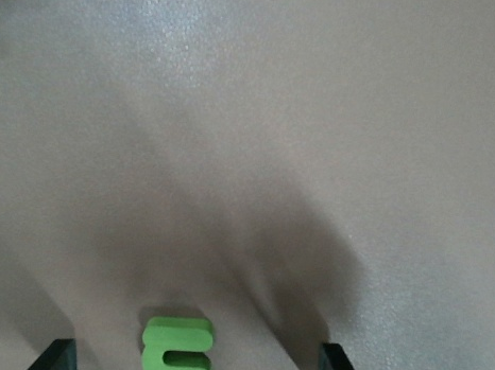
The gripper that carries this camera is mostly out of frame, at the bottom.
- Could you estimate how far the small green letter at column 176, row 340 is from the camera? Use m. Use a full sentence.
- The distance from the camera to the small green letter at column 176, row 340 comes out to 0.140 m.
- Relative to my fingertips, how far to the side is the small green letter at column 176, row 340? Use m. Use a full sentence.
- For the fingers to line up with the small green letter at column 176, row 340, the hand should shift 0.006 m left.
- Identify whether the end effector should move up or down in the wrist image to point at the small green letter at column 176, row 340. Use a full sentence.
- Seen from the hand camera, aiming at the small green letter at column 176, row 340 calls for a shift up.
